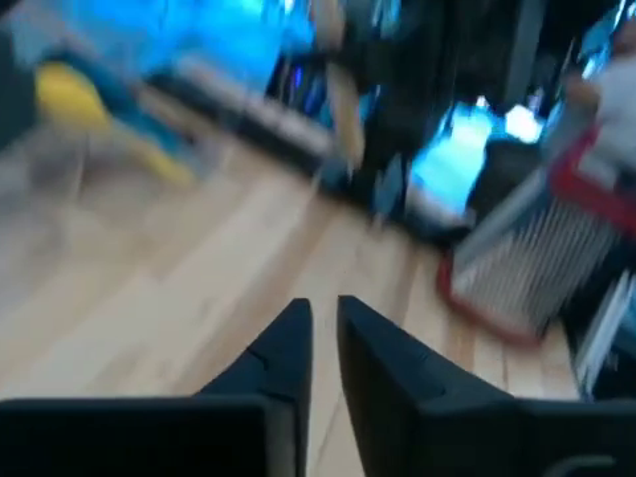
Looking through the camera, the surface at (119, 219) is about 0.434 metres away.
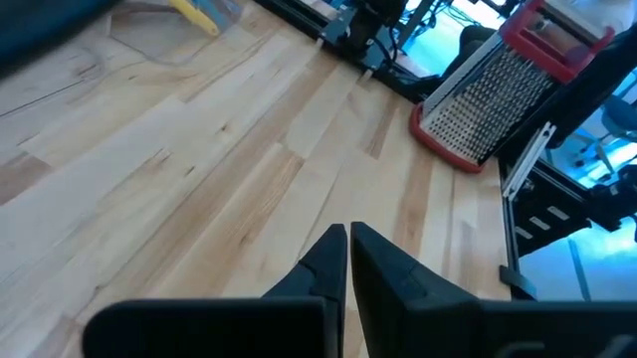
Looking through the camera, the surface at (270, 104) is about 0.441 metres away.
